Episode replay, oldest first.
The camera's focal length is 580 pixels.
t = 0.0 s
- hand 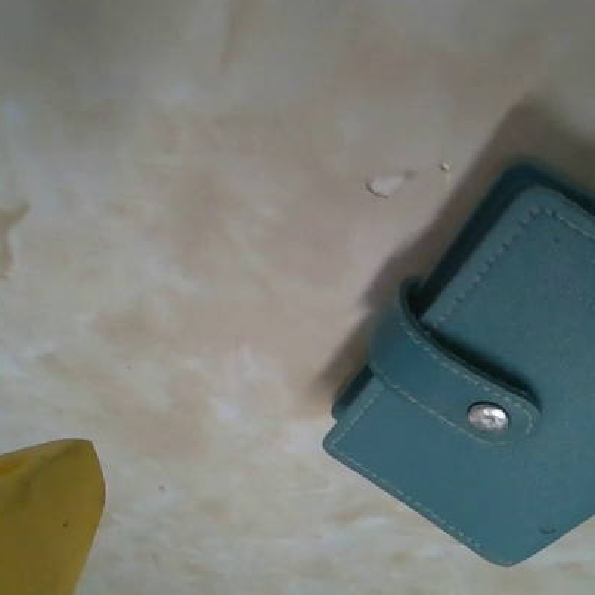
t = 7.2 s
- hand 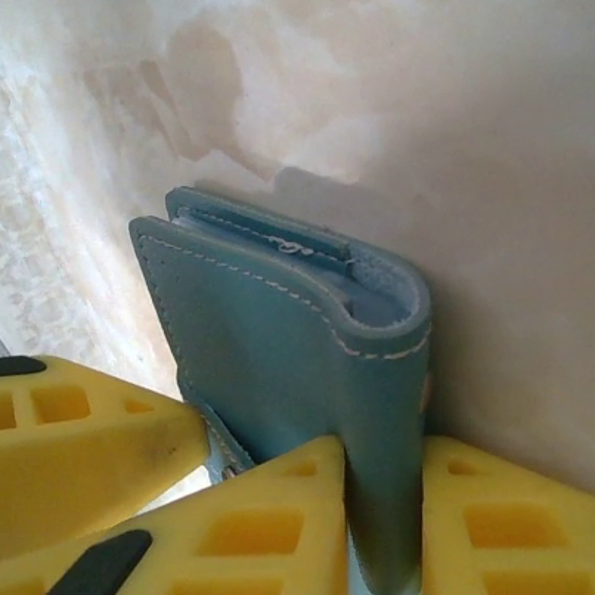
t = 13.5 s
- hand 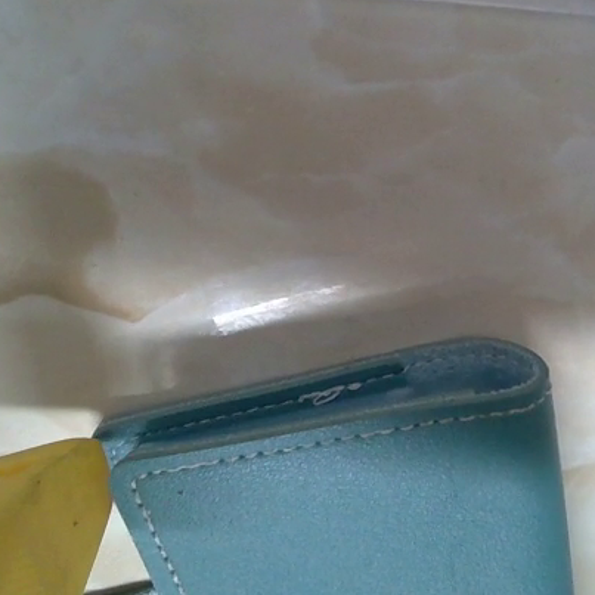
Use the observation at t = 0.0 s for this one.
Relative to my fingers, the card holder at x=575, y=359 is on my right.
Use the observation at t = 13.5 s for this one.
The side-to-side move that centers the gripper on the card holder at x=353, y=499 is 0.5 centimeters to the left.
